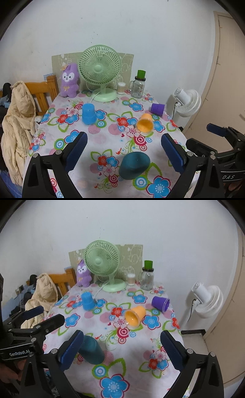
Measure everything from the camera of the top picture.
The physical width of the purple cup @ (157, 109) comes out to 3.0 in.
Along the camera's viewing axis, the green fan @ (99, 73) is 16.6 in out.
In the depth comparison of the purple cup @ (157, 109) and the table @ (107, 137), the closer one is the table.
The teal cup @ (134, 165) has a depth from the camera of 6.7 in.
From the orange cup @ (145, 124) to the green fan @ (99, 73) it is 12.5 in.
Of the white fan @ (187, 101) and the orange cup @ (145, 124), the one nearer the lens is the orange cup.
